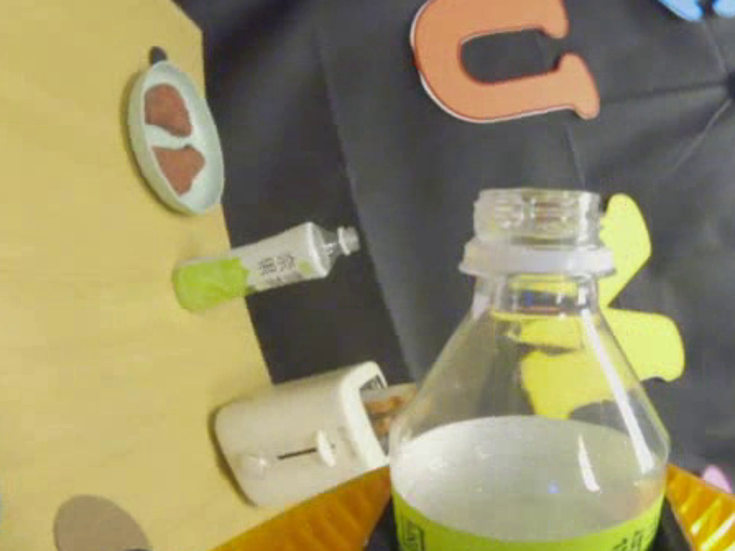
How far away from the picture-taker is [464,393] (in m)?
0.098

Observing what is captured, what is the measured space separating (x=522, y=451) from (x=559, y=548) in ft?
0.075

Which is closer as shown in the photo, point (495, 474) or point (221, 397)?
point (495, 474)

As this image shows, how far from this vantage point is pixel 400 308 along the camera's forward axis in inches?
30.57

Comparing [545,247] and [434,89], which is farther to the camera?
[434,89]

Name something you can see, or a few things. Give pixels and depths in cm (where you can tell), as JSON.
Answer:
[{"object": "cream toaster", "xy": [300, 433], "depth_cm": 49.6}, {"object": "brown coaster", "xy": [97, 532]}, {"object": "plate", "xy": [176, 137], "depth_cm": 59.8}, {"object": "juice bottle", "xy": [526, 507], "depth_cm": 8.3}, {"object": "small green-ended tube", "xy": [268, 265], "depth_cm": 55.6}]

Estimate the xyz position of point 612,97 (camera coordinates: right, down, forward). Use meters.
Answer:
(0.385, -0.338, 0.754)

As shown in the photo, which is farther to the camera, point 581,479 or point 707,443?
point 707,443

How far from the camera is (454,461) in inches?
3.66

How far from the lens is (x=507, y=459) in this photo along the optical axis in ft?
0.289

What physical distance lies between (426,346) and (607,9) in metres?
0.732

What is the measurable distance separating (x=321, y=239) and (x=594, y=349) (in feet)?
1.584

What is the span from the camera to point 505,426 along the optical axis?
0.091 metres

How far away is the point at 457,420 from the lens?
96mm

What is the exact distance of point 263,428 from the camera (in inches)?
19.88

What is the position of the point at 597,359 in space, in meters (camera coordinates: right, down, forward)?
(0.043, 0.019, 0.093)

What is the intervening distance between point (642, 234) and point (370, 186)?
1.423 feet

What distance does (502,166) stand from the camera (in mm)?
769
